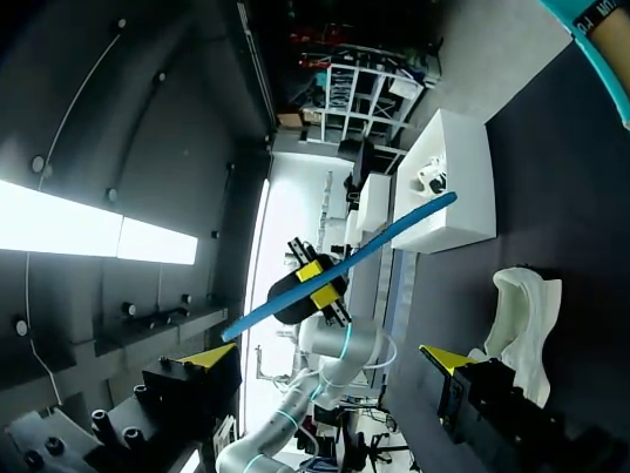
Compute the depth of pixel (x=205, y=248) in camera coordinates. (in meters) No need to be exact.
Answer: 4.5
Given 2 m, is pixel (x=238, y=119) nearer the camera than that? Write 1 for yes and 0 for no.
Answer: 0
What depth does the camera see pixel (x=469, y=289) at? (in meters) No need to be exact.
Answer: 0.5
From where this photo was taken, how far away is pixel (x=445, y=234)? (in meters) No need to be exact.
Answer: 0.5
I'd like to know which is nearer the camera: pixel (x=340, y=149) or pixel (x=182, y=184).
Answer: pixel (x=182, y=184)
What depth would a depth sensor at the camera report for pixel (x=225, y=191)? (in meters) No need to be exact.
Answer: 5.0
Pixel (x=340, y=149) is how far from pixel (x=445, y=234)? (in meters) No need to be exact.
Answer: 4.4
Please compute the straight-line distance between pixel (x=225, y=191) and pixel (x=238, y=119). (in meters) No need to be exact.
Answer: 1.6
